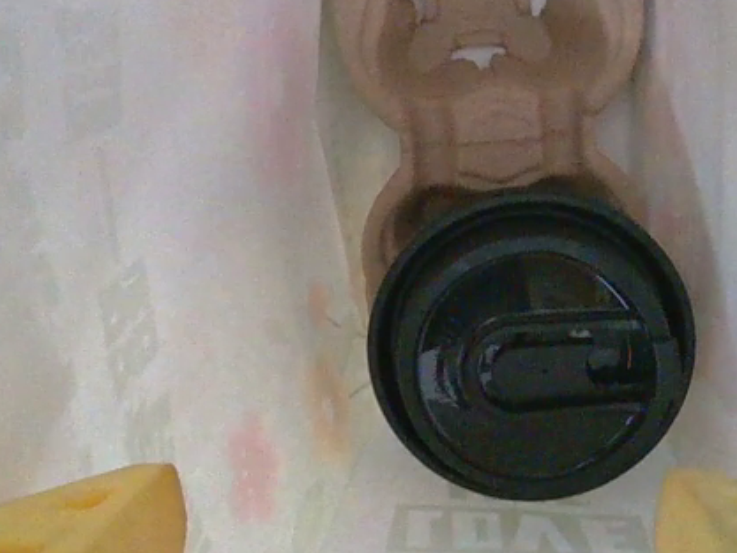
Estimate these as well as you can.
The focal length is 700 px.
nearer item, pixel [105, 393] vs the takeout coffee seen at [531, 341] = pixel [105, 393]
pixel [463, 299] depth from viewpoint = 18 centimeters
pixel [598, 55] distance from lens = 24 centimeters
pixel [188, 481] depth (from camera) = 14 centimeters
